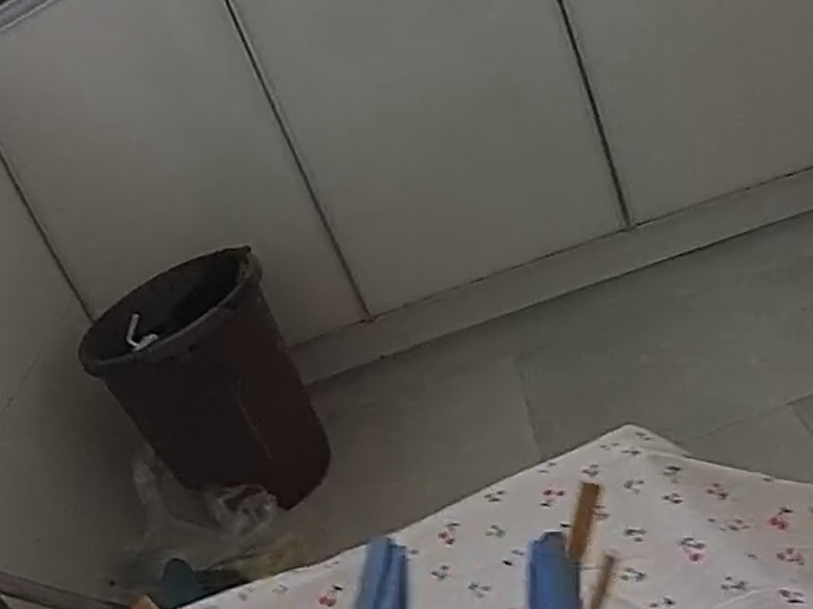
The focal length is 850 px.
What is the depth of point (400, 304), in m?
1.273
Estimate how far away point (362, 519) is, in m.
1.044
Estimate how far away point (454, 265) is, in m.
1.248
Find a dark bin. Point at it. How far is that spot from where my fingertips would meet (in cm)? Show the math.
Where the fingertips would meet: pixel (476, 592), depth ≈ 12.9 cm
Dark bin: pixel (219, 401), depth ≈ 99.5 cm
Ahead = object depth − fingertip depth = 99.5 − 12.9 = 86.6 cm
Right of the fingertips ≈ -30.1 cm
Down from the fingertips ≈ 1.6 cm
Straight-line distance = √(ahead² + right² + down²) = √(86.6² + (-30.1)² + 1.6²) = 91.7 cm
